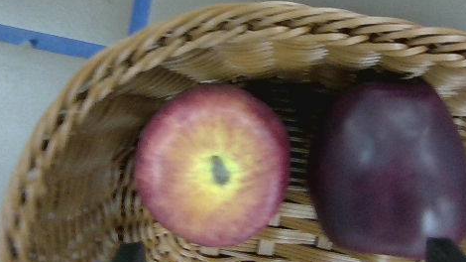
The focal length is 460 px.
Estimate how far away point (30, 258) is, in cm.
20.7
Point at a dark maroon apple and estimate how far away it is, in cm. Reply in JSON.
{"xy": [391, 180], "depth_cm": 19.3}
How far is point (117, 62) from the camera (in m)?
0.199
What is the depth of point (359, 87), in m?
0.213
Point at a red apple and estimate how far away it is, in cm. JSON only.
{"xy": [214, 149], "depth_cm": 19.7}
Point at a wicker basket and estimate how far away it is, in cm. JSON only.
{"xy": [71, 206], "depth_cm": 22.8}
